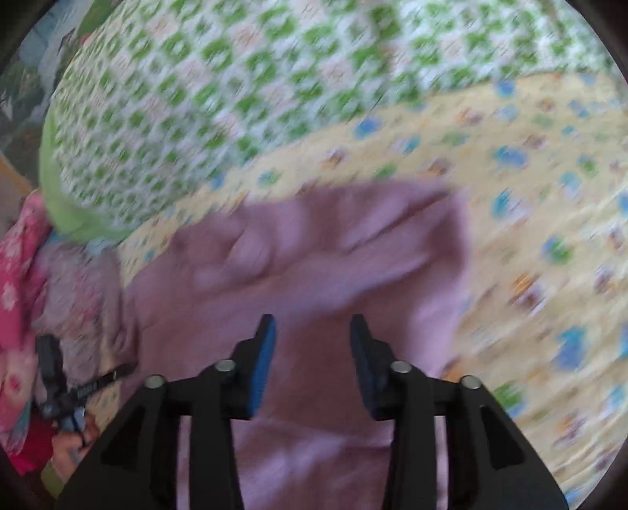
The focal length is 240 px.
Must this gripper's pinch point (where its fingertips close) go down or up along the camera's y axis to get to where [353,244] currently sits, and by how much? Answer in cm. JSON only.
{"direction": "up", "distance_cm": 4.7}

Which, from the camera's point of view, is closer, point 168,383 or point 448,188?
point 168,383

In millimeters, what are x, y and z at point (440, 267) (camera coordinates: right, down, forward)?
(89, 6, 150)

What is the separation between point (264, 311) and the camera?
22.4 centimetres

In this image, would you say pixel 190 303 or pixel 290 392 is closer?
pixel 290 392

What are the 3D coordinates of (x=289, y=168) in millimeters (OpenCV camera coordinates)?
(-27, -112, 287)

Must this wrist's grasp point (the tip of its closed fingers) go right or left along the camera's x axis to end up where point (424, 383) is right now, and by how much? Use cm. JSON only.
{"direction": "right", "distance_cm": 3.6}

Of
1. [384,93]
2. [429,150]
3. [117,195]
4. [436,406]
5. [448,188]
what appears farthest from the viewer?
[117,195]

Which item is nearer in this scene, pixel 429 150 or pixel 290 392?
pixel 290 392

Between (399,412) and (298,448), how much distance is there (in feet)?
0.454

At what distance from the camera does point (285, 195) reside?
275mm

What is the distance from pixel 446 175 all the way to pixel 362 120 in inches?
5.41

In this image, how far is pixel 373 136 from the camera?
9.63 inches

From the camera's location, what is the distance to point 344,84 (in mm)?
237

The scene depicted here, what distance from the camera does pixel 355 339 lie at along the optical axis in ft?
0.338

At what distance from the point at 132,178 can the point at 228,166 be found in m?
0.207

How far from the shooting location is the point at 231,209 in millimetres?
304

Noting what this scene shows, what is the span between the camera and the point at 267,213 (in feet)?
0.825

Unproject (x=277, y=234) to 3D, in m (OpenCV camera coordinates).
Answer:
(-0.034, -0.023, 0.240)

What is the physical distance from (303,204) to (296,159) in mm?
87

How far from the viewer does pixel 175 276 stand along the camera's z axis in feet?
0.992

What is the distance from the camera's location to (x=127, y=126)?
0.250m

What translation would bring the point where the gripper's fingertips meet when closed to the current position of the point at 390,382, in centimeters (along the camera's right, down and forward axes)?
(2.7, 0.7, -5.6)

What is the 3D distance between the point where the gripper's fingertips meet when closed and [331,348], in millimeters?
61

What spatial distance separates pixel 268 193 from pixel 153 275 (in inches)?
9.05

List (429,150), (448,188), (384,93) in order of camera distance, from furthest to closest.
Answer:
(384,93) → (429,150) → (448,188)

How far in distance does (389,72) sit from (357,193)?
175 millimetres
